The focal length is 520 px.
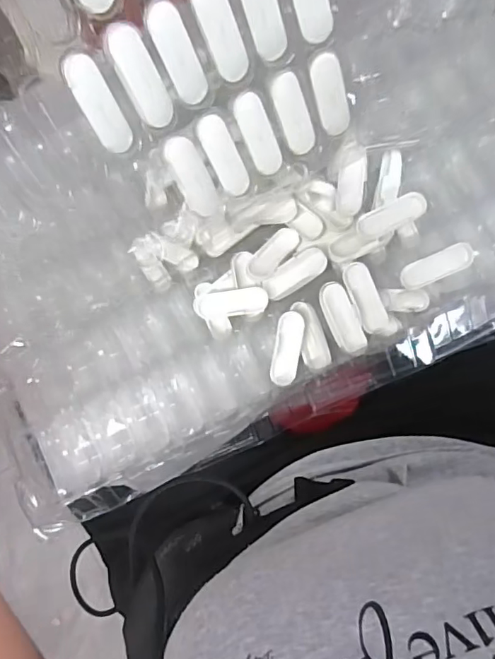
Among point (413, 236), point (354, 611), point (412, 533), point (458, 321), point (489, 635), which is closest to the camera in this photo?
point (489, 635)

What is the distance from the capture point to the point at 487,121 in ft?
1.70

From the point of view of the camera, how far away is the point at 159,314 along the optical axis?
1.741ft

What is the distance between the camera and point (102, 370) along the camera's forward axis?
512 mm

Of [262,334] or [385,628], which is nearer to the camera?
[385,628]

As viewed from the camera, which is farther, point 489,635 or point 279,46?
point 279,46

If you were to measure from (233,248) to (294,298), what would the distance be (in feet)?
0.27

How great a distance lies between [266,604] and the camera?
0.24m

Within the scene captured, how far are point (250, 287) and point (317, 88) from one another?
17.2 cm

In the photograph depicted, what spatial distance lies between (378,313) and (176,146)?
22.2cm

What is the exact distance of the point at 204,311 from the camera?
499mm

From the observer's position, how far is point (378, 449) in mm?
430

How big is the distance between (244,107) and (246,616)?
34.3 centimetres

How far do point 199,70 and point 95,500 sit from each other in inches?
14.12

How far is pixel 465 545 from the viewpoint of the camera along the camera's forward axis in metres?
0.24

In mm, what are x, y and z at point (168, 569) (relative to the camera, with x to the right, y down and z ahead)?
(-67, 204, 422)

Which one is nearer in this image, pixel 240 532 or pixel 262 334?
pixel 240 532

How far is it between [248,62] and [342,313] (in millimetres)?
213

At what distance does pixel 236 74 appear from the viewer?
0.39m

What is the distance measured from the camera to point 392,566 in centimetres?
24.5

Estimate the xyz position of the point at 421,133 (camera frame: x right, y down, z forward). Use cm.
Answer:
(17.0, -19.0, 53.8)

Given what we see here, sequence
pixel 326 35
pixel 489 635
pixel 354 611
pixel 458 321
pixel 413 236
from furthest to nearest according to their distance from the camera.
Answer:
pixel 413 236 > pixel 458 321 > pixel 326 35 > pixel 354 611 > pixel 489 635

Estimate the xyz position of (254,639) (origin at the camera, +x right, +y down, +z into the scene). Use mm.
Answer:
(3, 145, 230)
